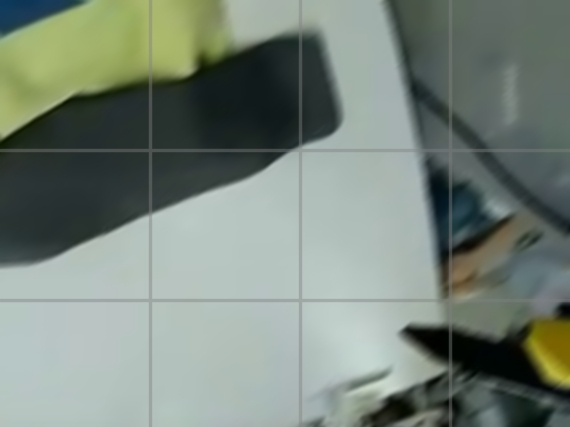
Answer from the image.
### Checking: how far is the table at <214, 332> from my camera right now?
580 mm

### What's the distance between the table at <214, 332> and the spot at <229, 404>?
525 mm

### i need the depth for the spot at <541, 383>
242 mm

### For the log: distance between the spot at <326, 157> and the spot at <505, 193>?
144 mm

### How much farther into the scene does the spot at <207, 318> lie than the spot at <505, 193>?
215 mm

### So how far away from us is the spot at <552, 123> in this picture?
251 mm

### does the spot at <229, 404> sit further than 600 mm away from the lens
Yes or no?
yes

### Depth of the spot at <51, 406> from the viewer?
791 mm

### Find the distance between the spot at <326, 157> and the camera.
337 mm

